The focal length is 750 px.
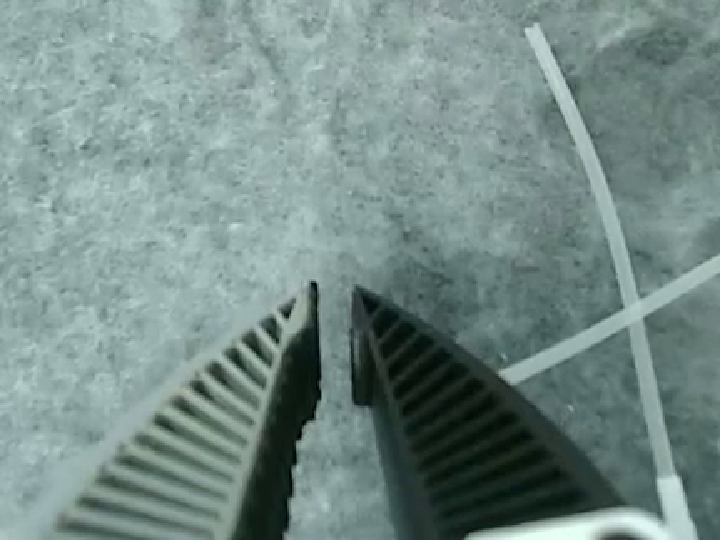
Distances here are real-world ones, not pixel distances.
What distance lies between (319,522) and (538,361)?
0.05 m

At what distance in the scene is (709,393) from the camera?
143 millimetres

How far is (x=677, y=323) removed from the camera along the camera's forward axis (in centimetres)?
14.5

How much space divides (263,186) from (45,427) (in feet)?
0.21

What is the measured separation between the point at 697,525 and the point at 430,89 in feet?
0.33

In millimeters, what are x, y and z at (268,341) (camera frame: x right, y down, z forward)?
(-14, 11, 117)

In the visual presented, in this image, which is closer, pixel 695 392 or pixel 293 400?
pixel 293 400

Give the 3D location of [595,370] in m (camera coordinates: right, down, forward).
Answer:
(0.046, 0.020, 0.146)

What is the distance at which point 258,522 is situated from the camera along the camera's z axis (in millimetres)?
93

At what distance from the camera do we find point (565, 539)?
0.249 feet

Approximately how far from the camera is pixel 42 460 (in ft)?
0.51

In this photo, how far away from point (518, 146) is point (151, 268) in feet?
0.26

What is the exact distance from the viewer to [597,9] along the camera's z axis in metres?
0.15

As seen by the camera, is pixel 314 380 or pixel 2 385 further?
pixel 2 385

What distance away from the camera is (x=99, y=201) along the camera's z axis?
6.31 inches

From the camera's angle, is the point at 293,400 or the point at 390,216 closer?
the point at 293,400

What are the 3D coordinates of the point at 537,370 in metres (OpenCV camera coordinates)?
(0.035, 0.020, 0.147)

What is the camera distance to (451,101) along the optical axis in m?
0.15

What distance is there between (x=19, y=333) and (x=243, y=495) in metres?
0.09

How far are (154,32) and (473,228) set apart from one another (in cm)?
8.1

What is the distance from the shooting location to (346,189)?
0.15 meters
